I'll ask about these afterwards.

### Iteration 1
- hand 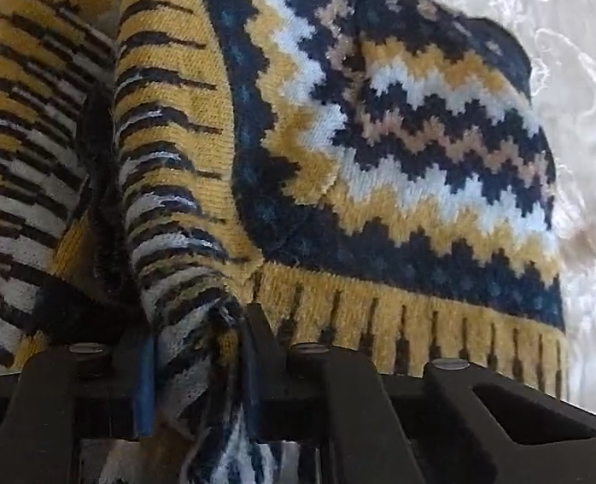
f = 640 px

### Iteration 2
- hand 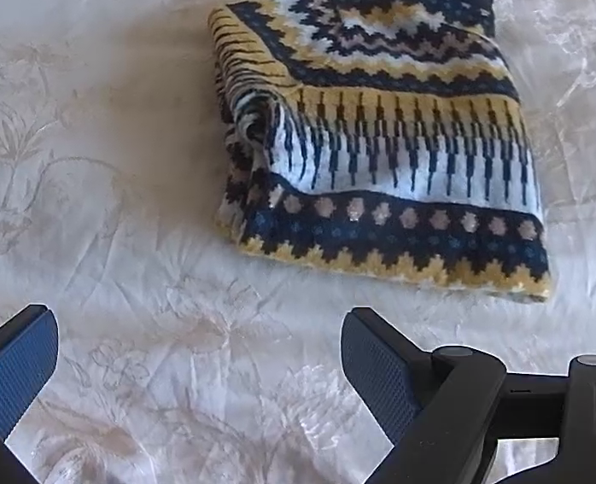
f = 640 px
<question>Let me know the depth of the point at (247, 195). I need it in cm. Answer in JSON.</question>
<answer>{"value_cm": 35.0}</answer>
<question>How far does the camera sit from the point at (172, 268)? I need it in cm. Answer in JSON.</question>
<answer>{"value_cm": 36.5}</answer>
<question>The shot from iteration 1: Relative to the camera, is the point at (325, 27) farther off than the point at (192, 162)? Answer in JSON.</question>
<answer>{"value": true}</answer>
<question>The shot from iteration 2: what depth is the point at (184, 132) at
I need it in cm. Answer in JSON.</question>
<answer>{"value_cm": 40.9}</answer>
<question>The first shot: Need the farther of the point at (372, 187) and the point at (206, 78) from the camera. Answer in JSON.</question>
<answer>{"value": "point at (372, 187)"}</answer>
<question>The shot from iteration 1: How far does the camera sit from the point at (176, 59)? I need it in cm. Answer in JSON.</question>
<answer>{"value_cm": 16.8}</answer>
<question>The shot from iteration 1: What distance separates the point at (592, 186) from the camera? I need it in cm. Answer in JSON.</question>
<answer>{"value_cm": 34.1}</answer>
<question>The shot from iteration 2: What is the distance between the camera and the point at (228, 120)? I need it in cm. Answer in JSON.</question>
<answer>{"value_cm": 37.8}</answer>
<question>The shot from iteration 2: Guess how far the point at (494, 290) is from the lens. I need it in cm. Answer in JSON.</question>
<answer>{"value_cm": 34.3}</answer>
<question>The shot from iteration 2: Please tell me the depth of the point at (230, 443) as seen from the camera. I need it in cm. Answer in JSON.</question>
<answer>{"value_cm": 33.3}</answer>
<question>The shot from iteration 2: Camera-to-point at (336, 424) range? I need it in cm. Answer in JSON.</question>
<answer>{"value_cm": 34.5}</answer>
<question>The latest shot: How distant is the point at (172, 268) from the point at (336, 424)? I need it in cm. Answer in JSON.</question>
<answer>{"value_cm": 13.0}</answer>
